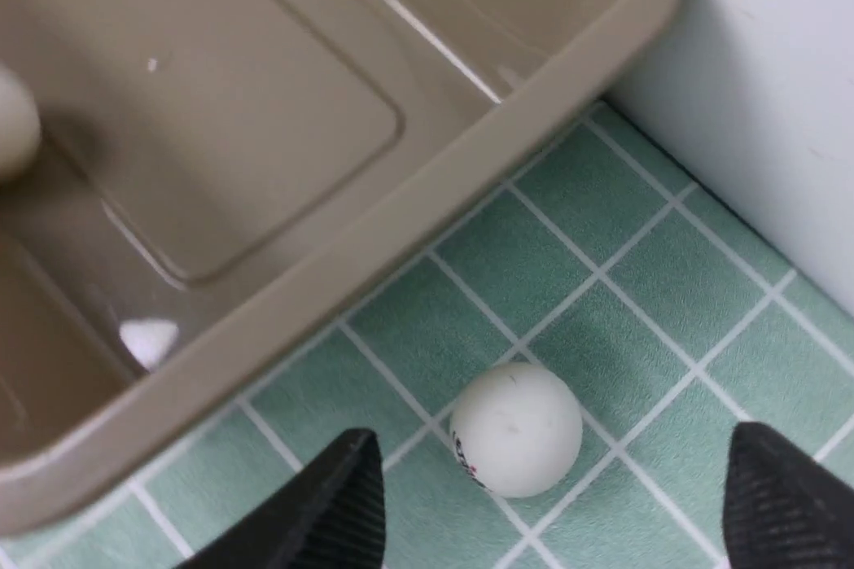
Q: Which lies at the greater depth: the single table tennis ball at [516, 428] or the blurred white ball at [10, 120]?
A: blurred white ball
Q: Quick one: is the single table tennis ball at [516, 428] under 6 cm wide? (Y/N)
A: Y
